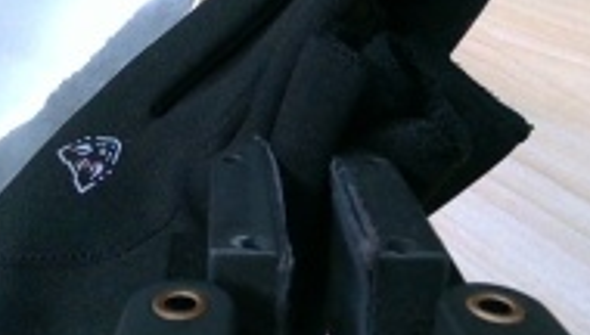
### From the camera's viewpoint, is pixel (535, 212) closer in than pixel (41, 79)?
yep

### Say the depth of pixel (153, 110). Answer in cm. Answer in a sentence.
The camera is 14.5 centimetres from pixel (153, 110).

### Tell me the distance from the camera to pixel (572, 29). Answer in cm. Answer in a sentence.
I'd say 36.2 centimetres.

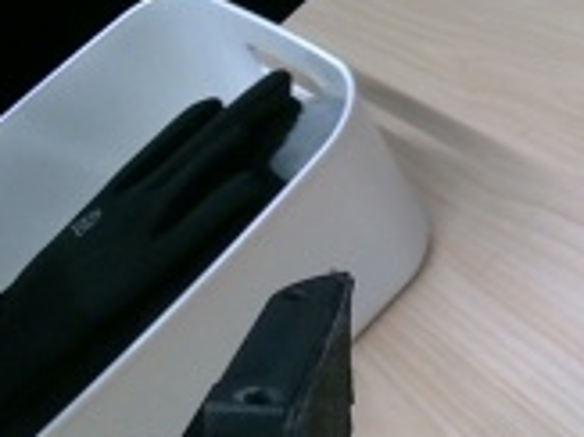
### From the camera's viewpoint, is pixel (292, 94) closer in than pixel (80, 173)?
yep

### Say the depth of pixel (471, 213). Answer in cm. Answer in a sentence.
The camera is 35.4 centimetres from pixel (471, 213).

### Tell me the distance from the camera to pixel (399, 16). Answer in cm. Answer in a sentence.
I'd say 48.3 centimetres.

